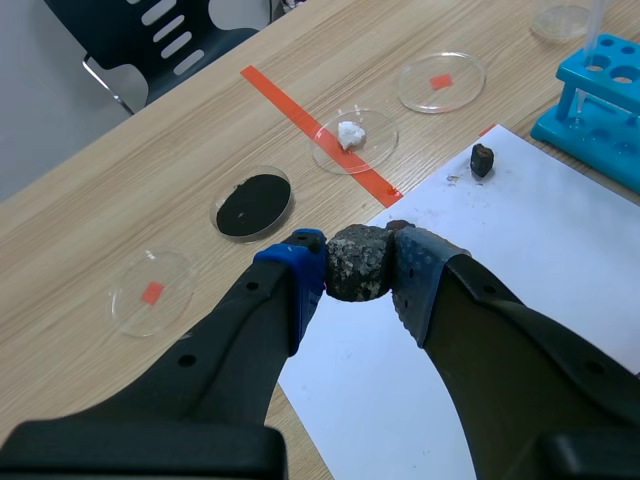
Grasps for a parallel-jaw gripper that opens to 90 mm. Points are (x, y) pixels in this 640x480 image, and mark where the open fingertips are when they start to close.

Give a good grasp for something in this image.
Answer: [[331, 141], [374, 135]]

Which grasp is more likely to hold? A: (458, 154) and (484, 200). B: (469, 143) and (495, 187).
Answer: B

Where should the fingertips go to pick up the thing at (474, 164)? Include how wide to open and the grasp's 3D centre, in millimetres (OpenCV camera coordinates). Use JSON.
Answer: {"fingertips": [[459, 170], [504, 158]], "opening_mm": 39, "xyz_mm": [140, -74, 347]}

